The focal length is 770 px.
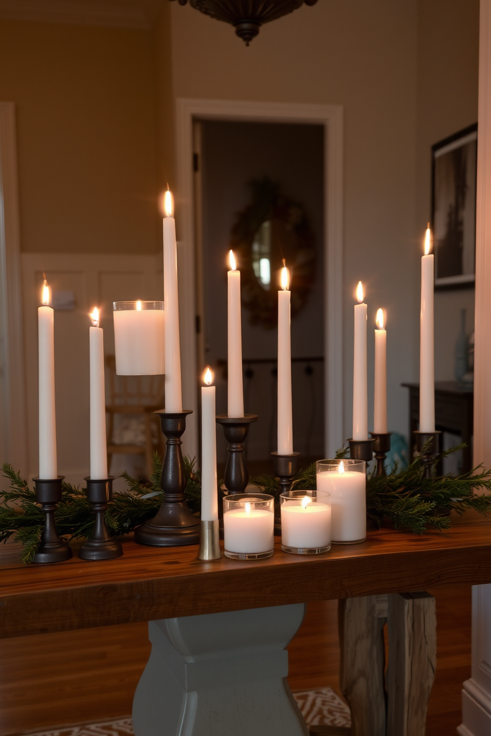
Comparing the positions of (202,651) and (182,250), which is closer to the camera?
(202,651)

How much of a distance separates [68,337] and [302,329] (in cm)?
228

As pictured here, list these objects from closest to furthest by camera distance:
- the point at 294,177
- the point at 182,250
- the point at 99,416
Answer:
the point at 99,416
the point at 182,250
the point at 294,177

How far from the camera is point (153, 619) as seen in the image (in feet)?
3.54

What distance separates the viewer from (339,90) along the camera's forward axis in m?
4.00

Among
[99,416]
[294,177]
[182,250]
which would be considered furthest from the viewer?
[294,177]

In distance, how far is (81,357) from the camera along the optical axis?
4.57m

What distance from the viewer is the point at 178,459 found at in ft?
4.25

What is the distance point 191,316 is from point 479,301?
215 centimetres

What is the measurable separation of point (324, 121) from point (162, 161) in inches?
38.1

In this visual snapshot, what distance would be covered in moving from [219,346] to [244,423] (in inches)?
190

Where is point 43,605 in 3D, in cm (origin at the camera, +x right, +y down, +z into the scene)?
(-28, 33, 106)

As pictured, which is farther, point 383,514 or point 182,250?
point 182,250

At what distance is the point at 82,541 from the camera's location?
132 centimetres

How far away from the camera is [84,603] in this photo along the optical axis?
1.07 m

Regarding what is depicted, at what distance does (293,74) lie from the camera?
3.94 m

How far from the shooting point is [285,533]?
4.02ft

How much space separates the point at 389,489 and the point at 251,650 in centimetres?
39

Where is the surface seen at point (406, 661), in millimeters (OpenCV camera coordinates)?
(361, 656, 1701)

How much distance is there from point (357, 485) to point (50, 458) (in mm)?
501

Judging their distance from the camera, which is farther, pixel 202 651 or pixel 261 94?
pixel 261 94

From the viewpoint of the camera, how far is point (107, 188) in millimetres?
4596

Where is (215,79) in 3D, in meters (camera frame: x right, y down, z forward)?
(-0.15, -1.43, 3.87)
